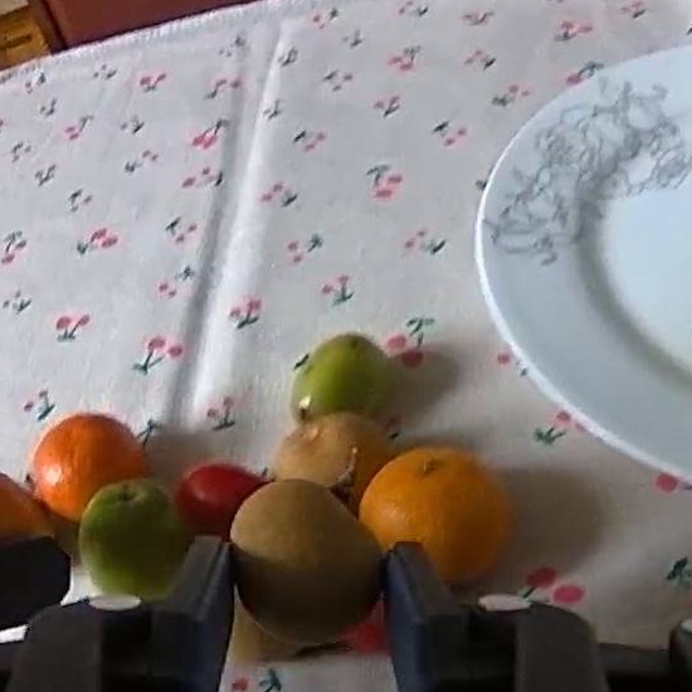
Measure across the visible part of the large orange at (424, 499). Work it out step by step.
True size ~ 3.4 cm
Edges: (376, 473), (506, 545)
Apparent size = sqrt((506 - 376)**2 + (545 - 473)**2) = 149 px
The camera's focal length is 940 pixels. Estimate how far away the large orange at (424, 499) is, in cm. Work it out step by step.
Depth = focal length * true size / apparent size = 940 * 3.4 / 149 = 21.4 cm
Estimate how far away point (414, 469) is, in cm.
20.9
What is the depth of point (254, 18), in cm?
43.0
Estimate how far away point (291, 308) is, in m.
0.295
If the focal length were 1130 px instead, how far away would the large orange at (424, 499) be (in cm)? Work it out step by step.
Depth = focal length * true size / apparent size = 1130 * 3.4 / 149 = 25.8 cm
